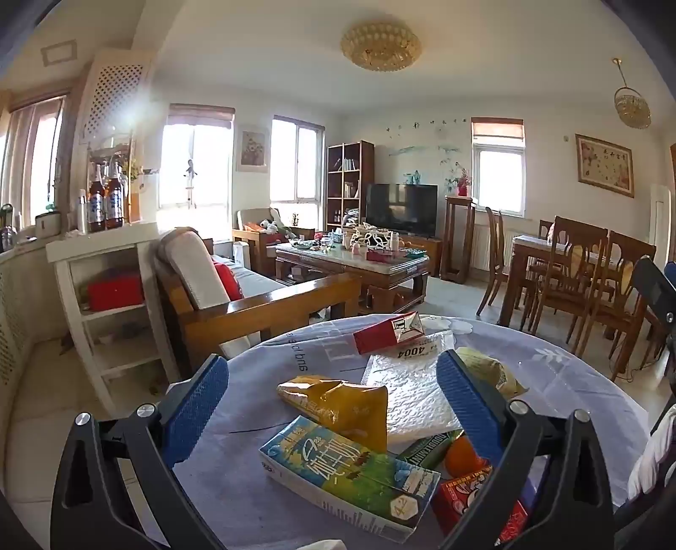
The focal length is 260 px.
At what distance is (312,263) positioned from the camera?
2.284 meters

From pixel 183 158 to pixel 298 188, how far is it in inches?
77.07

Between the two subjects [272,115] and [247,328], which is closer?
[247,328]

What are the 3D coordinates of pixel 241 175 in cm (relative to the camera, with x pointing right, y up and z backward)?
(-125.1, 151.7, -324.0)

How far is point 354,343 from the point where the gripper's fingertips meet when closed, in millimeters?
232

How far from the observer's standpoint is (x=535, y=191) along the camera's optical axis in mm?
2490

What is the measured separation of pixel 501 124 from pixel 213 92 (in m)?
3.963

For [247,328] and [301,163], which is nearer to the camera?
[247,328]

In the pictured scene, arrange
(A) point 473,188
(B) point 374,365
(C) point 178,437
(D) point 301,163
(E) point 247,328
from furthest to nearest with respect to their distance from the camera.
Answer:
(D) point 301,163, (A) point 473,188, (E) point 247,328, (B) point 374,365, (C) point 178,437

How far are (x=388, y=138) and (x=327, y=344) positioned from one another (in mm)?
4371

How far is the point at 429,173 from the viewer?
3.505 m

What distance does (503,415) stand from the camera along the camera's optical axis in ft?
0.195

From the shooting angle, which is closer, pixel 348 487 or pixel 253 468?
pixel 348 487

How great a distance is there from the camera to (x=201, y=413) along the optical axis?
78 millimetres

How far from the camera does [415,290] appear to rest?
7.981 ft

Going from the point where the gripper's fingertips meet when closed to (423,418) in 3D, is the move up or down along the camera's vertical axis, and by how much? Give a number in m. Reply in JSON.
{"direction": "down", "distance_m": 0.060}

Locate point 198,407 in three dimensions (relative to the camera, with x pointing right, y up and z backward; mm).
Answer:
(-48, -43, -77)

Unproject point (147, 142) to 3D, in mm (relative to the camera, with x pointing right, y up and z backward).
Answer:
(-2063, 1594, -2047)

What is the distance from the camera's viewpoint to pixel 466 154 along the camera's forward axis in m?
3.027

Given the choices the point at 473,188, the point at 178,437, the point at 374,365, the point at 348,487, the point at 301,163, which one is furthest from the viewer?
the point at 301,163

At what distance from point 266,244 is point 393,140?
8.938ft

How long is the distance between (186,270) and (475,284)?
3218 mm

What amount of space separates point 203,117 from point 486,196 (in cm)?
397.9

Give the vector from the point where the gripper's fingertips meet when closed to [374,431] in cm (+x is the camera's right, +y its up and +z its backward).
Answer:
(2.8, -6.1, -2.1)

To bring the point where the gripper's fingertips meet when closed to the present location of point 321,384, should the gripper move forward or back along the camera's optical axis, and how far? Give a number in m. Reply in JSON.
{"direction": "forward", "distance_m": 0.086}

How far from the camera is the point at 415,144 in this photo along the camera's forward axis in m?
3.515

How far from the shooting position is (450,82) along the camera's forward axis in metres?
2.381
